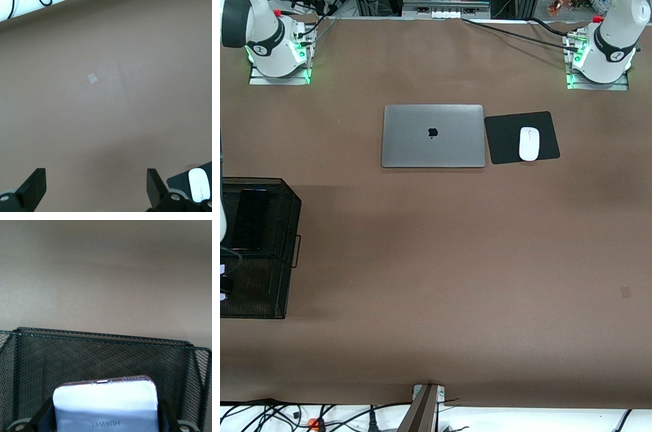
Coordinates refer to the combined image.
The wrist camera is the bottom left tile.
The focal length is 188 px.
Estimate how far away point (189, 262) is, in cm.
25.8
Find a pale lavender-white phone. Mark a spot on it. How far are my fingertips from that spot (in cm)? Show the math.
Where the fingertips would meet: pixel (110, 404), depth ~ 16.4 cm
Pale lavender-white phone: pixel (106, 413), depth ~ 13.3 cm
Forward = object depth - fingertip depth = 13.3 - 16.4 = -3.1 cm
Right of the fingertips ~ -0.1 cm
Down from the fingertips ~ -0.5 cm
Distance = sqrt(forward**2 + right**2 + down**2) = sqrt((-3.1)**2 + (-0.1)**2 + (-0.5)**2) = 3.1 cm
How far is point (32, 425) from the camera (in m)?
0.113
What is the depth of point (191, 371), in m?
0.254
